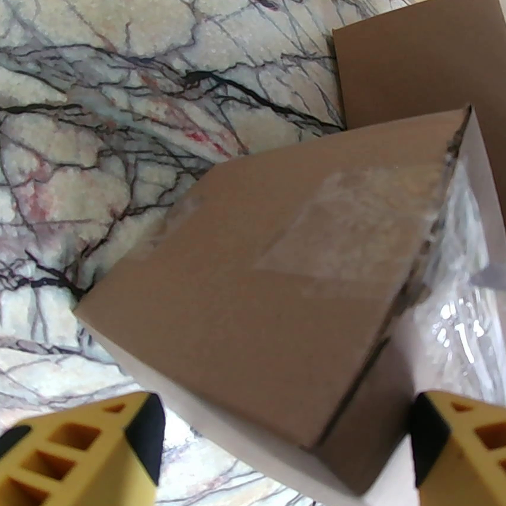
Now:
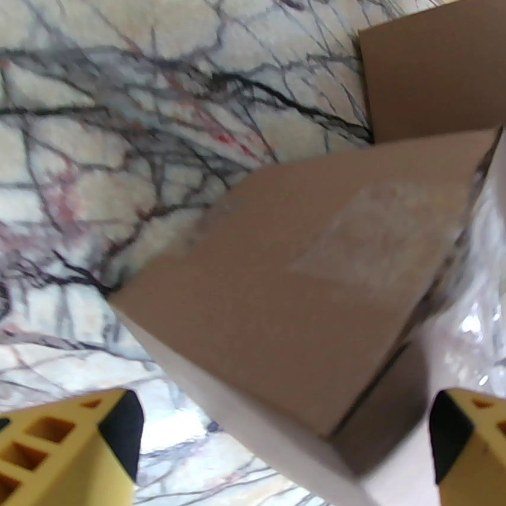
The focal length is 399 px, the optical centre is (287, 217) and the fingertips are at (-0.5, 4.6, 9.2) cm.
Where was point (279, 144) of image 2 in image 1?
[253, 142]
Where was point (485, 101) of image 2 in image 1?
[460, 97]
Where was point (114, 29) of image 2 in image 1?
[89, 27]
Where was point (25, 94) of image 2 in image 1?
out of view
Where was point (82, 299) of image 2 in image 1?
[55, 302]
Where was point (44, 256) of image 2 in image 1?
[17, 257]
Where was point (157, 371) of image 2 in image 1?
[131, 377]
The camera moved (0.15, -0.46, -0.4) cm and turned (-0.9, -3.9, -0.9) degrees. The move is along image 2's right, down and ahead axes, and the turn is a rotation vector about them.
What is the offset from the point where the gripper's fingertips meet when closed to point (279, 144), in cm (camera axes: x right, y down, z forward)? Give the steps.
In image 1: (253, 142)
Lens distortion: small
With the camera's turn undone = (253, 142) rotated by (0.9, 3.9, 0.9) degrees = (281, 135)
Shift in y = 135 − 144 = -9 px, too small to triangulate
Estimated depth ≈ 27.9 cm
Right of the camera = (x − centre x) × depth ÷ focal length = (279 − 287) × 27.9 ÷ 399 = -0.6 cm
Down from the camera = (y − centre y) × depth ÷ focal length = (144 − 217) × 27.9 ÷ 399 = -5.1 cm
Offset = (right, down, depth) − fingertips = (-0.6, -5.1, 27.9) − (-0.5, 4.6, 9.2) = (-0.1, -9.7, 18.7) cm
If I closed now, would that point be between the fingertips? no
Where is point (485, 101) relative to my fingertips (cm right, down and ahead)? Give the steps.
In image 1: (460, 97)
Lens distortion: too large to triangulate
Estimated depth ≈ 26.0 cm
Right of the camera ≈ 14.9 cm
Down from the camera ≈ -8.7 cm
Offset = (right, down, depth) − fingertips = (14.9, -8.7, 26.0) − (-0.5, 4.6, 9.2) = (15.4, -13.3, 16.8) cm
If I closed now, would that point be between the fingertips? no
